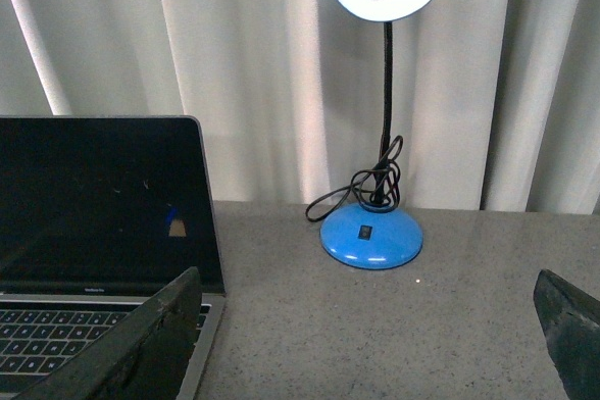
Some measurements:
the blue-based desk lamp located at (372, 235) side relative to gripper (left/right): Right.
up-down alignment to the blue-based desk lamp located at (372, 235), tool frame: Down by 0.245 m.
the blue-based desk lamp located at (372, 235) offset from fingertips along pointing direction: 0.349 m.
